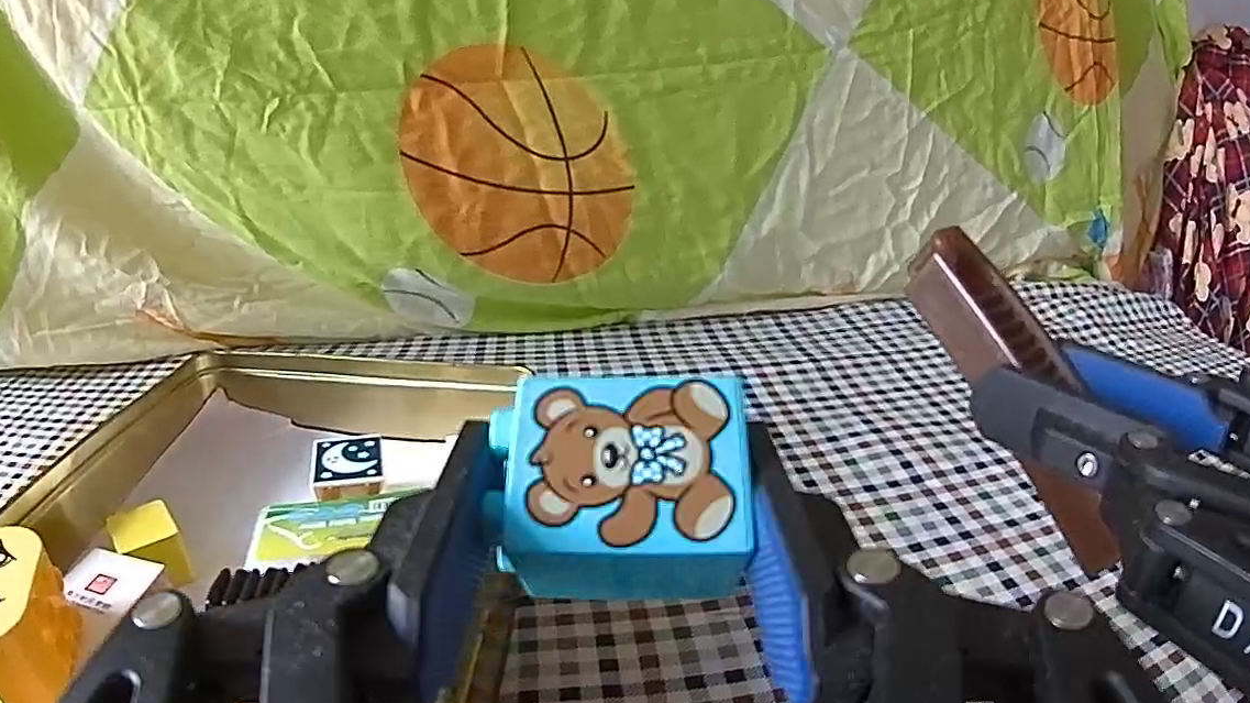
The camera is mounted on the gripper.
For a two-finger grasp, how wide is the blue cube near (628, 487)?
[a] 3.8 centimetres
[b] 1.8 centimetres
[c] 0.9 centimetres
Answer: [a]
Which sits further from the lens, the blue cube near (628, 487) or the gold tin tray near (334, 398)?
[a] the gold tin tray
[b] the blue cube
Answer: [a]
